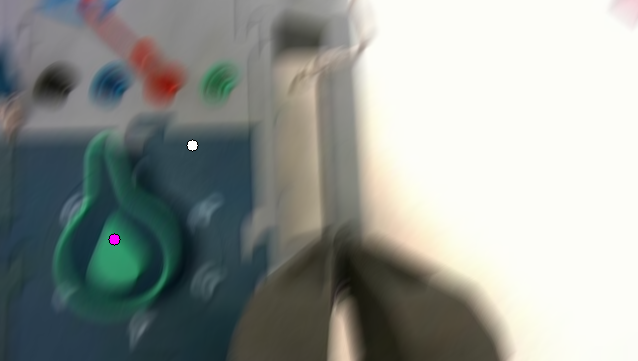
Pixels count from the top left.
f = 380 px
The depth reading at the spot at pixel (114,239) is 139 millimetres.
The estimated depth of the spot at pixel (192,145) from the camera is 162 millimetres.
